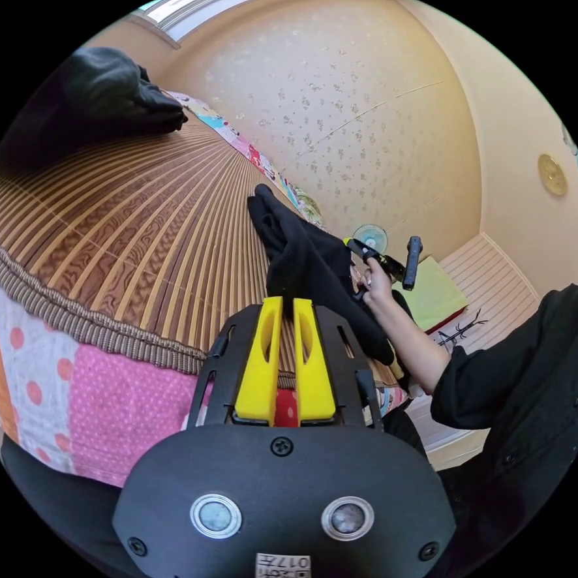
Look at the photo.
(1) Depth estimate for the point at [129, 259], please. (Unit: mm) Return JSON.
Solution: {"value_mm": 104}
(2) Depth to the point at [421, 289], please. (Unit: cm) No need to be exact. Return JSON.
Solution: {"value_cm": 258}
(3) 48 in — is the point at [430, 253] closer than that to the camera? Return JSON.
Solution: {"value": false}
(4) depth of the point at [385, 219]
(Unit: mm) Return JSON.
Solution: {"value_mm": 2173}
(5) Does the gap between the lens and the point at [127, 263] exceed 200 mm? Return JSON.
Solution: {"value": false}
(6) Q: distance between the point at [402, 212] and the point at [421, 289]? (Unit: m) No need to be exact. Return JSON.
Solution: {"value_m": 1.32}
